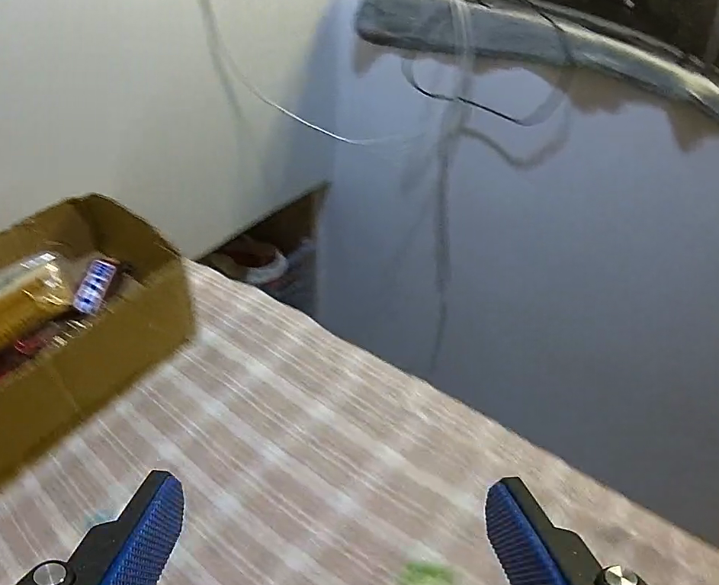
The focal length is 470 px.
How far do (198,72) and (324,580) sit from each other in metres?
0.498

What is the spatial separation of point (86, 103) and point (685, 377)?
791 millimetres

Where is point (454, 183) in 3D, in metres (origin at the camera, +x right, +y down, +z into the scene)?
(0.134, -0.155, 0.641)

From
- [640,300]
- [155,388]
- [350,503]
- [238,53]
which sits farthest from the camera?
[640,300]

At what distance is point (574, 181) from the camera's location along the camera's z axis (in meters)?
0.536

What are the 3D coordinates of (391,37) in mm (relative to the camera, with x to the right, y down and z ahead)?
(47, -345, 567)

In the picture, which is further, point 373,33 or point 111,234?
point 373,33

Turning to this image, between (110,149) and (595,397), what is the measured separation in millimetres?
729

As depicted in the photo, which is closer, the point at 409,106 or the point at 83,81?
the point at 83,81

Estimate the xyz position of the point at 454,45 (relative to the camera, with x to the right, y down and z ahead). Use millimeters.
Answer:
(123, -315, 529)

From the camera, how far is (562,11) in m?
1.021

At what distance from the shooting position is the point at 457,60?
543 millimetres

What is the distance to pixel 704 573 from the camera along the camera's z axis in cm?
18.2

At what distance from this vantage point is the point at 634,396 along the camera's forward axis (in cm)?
60.6

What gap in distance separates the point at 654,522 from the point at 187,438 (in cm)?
28.0

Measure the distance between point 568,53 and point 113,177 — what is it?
517 millimetres

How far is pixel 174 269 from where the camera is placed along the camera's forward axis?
10.33 inches

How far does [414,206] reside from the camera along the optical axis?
700mm

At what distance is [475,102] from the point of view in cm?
56.2

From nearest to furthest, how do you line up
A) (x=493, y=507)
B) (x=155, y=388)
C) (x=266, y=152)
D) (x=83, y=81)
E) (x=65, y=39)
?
1. (x=493, y=507)
2. (x=155, y=388)
3. (x=65, y=39)
4. (x=83, y=81)
5. (x=266, y=152)

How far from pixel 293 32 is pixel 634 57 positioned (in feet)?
1.370

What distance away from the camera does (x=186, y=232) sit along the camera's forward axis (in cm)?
55.6
